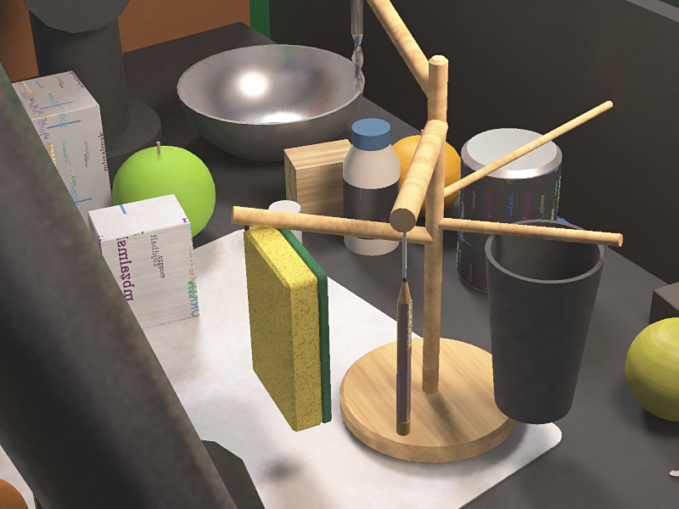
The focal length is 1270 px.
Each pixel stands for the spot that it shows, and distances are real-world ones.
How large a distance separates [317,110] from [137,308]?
35.8 centimetres

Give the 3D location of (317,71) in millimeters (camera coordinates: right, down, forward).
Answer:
(-21, -175, 1218)

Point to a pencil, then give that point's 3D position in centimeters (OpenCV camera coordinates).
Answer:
(404, 360), at (3.4, 5.6, 66.8)

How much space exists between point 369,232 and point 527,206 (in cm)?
19.0

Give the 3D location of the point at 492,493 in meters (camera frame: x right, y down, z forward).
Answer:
(0.095, 0.148, 0.788)

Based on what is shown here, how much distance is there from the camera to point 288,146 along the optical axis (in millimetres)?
1105

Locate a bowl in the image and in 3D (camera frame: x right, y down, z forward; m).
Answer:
[269,98], at (-0.068, -0.151, 1.227)

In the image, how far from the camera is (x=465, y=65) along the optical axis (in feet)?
3.902

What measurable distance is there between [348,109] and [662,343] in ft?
1.337

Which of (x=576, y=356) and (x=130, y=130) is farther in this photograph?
(x=130, y=130)

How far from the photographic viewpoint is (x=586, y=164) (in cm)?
108.9

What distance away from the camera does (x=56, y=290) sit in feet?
1.408

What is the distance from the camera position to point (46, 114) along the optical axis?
37.82 inches

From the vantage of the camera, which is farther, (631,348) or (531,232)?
(631,348)

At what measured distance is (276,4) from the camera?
4.778ft

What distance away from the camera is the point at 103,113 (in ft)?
3.634

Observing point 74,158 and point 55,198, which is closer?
point 55,198

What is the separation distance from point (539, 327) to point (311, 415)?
0.484 feet

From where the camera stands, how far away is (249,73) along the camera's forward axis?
122.6 cm
